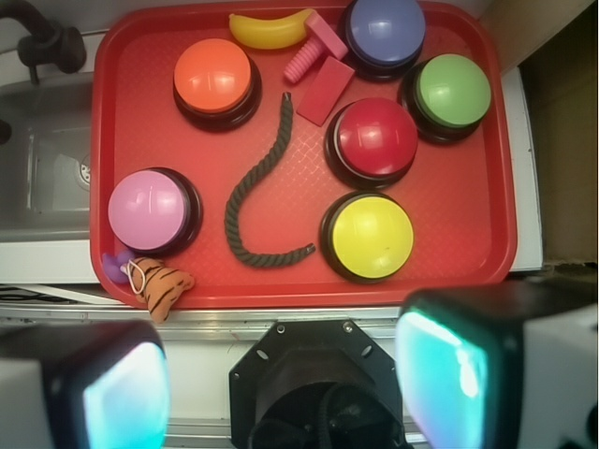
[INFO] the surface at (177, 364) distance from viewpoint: 280 mm.
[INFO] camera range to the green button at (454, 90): 265 mm.
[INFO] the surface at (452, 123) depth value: 267 mm.
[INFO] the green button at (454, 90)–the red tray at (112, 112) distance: 324 mm.
